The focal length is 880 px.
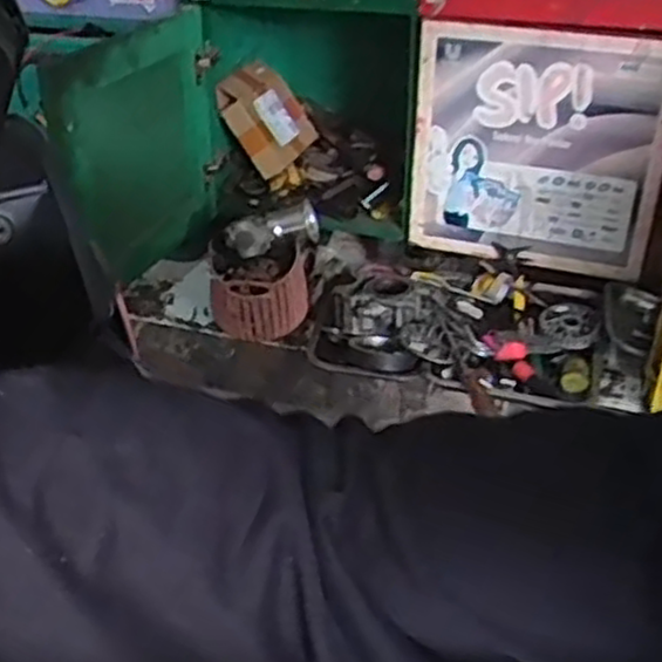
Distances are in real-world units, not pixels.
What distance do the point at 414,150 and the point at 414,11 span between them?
240 millimetres

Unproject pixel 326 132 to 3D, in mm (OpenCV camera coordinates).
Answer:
(-11, -438, 1936)

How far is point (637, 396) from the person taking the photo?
1345mm

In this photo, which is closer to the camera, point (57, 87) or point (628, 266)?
point (57, 87)

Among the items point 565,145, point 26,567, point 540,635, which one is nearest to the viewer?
point 26,567

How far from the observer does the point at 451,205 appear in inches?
60.69

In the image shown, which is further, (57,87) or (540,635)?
(57,87)

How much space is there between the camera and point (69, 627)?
263mm

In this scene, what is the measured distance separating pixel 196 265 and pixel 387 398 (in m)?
0.48

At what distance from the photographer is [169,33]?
144.9 cm

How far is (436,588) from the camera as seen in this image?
0.29 metres

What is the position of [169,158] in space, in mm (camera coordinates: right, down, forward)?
(-285, -303, 1529)

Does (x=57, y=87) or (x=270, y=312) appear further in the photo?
(x=270, y=312)

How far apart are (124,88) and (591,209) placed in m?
0.80

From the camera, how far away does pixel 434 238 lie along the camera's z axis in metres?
1.62

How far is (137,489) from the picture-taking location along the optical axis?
10.45 inches

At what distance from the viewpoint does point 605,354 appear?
141.4 centimetres

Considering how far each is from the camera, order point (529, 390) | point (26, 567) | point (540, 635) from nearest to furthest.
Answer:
point (26, 567) → point (540, 635) → point (529, 390)

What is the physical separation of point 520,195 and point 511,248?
10.1cm

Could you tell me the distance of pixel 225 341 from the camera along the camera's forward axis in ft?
4.88

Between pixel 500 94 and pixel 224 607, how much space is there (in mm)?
1314

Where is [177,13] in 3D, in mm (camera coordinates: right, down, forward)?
(-255, -529, 1444)

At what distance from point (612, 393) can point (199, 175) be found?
2.680 ft
